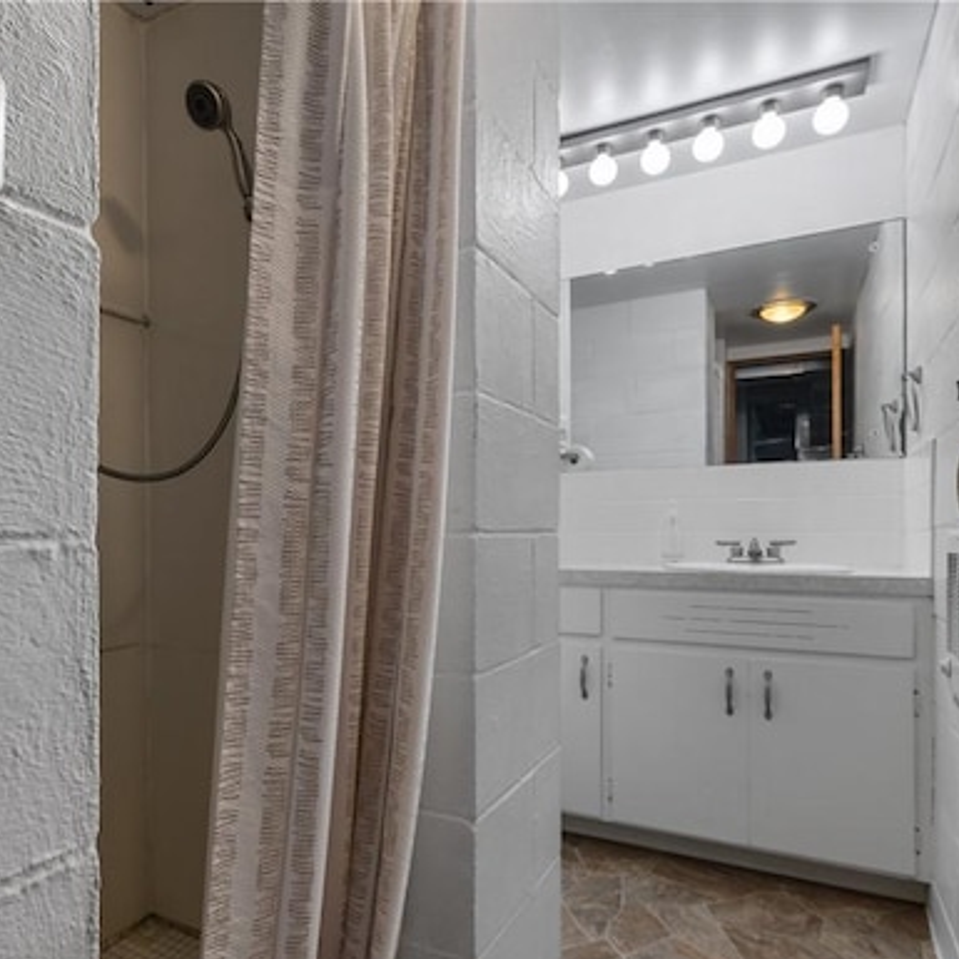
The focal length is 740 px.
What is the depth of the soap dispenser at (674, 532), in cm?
253.7
